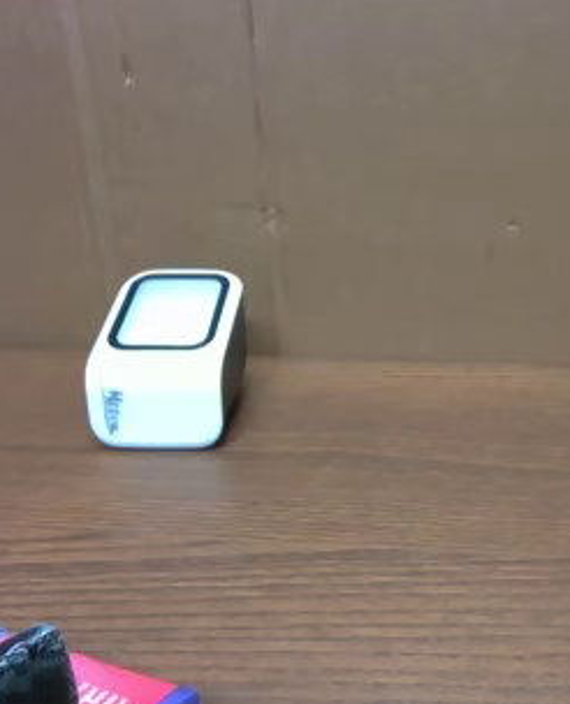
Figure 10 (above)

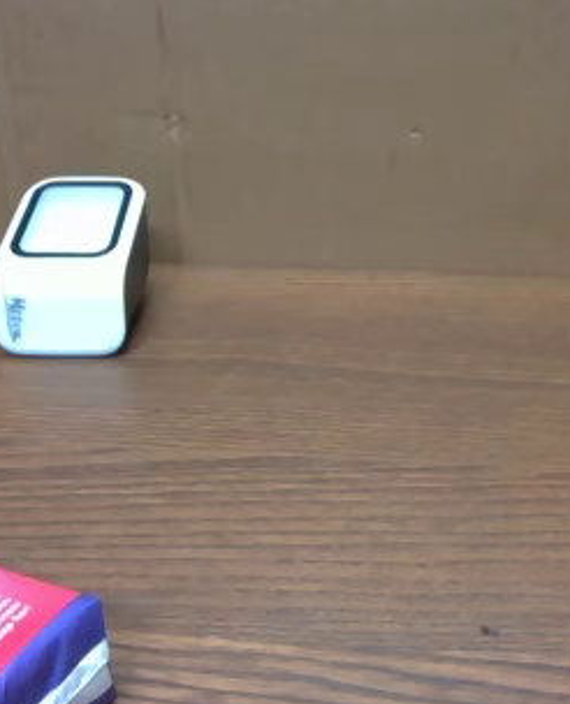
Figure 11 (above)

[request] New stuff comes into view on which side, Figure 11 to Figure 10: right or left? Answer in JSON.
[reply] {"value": "left"}
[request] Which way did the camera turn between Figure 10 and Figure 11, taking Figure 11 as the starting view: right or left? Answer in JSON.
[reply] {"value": "left"}
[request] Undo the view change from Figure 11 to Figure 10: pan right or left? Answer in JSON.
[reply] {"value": "right"}
